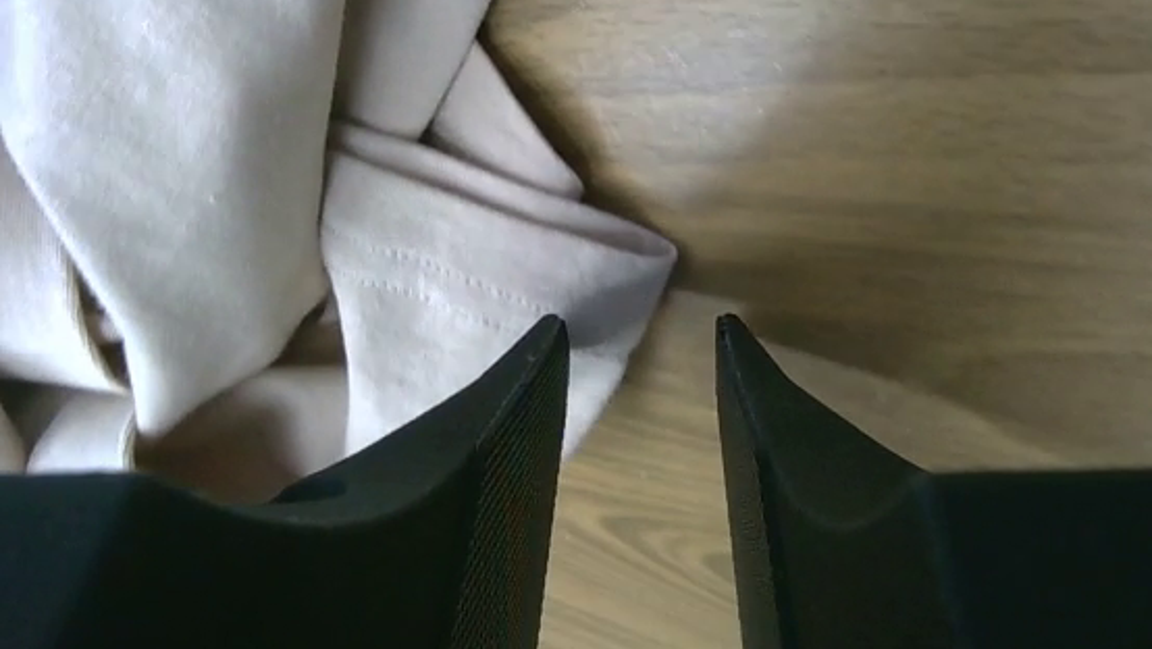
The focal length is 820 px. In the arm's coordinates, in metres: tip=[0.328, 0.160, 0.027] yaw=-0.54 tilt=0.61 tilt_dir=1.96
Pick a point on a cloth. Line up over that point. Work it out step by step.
Cloth: pixel (288, 211)
Going straight down, the gripper lands at: (648, 322)
Gap right in the picture ≈ -0.054 m
Gap up in the picture ≈ 0.024 m
Picture right, in the arm's axes = (cos(yaw), sin(yaw)) = (cos(-0.54), sin(-0.54)) = (0.858, -0.514)
Picture up, in the arm's axes = (-sin(yaw), cos(yaw)) = (0.514, 0.858)
Move = gap right · picture right + gap up · picture up = -0.054 · (0.858, -0.514) + 0.024 · (0.514, 0.858) = (-0.034, 0.048) m
Goal = tip + move = (0.328, 0.160) + (-0.034, 0.048) = (0.294, 0.208) m
Length of the move = √((-0.034)² + 0.048²) = 0.059 m
Lined up to begin with (within 0.02 m)? 0.059 ≥ 0.02, so no
